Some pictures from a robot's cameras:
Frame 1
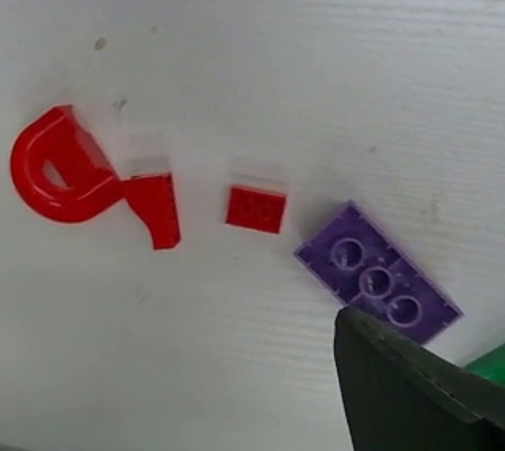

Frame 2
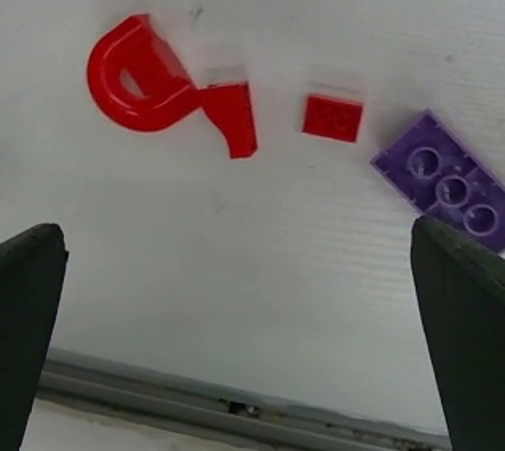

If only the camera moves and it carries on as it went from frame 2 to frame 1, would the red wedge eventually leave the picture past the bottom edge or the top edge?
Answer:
the bottom edge
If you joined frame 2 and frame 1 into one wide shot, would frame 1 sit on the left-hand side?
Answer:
no
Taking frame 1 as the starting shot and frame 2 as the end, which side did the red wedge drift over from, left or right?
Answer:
left
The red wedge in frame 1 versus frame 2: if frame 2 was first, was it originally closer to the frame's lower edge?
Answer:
no
